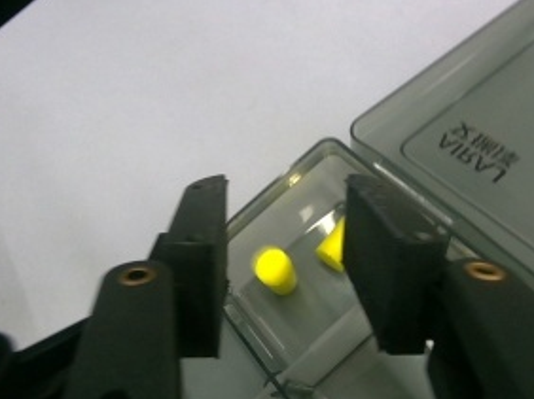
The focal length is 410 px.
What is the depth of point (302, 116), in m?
0.20
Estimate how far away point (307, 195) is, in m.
0.16
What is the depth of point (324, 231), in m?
0.17
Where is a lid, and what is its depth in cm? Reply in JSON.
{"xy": [516, 135], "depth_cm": 16.2}
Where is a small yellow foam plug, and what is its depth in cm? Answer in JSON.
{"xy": [275, 273], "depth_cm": 14.6}
